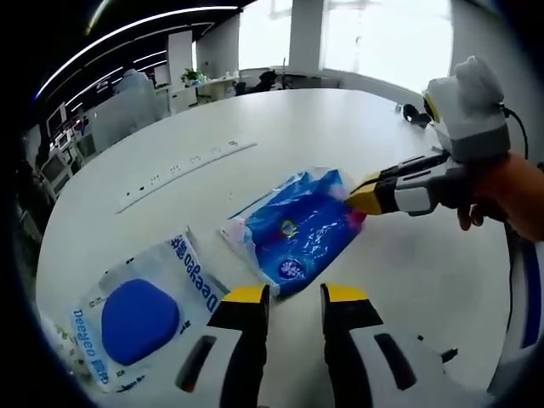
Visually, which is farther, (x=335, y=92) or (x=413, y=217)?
(x=335, y=92)

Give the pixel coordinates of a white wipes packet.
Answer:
(144,302)

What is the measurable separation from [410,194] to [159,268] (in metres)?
0.234

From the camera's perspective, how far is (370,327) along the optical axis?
6.1 cm

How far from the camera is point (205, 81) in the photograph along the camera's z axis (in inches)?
89.26

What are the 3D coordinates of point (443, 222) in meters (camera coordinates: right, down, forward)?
(0.238, 0.020, 0.201)

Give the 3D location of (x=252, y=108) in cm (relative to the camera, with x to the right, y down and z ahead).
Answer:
(-12.9, -35.1, 54.7)

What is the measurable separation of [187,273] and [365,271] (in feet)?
0.542

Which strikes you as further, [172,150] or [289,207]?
[172,150]

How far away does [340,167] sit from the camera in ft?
0.925

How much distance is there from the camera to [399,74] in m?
1.330

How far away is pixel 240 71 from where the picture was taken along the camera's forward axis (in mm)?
2064

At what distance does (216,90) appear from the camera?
296.5 centimetres

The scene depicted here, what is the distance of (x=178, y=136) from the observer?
0.389 metres

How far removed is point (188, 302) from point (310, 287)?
0.107 meters

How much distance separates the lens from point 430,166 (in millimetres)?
133

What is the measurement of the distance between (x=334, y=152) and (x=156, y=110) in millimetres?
1016

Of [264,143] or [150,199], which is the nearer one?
[150,199]
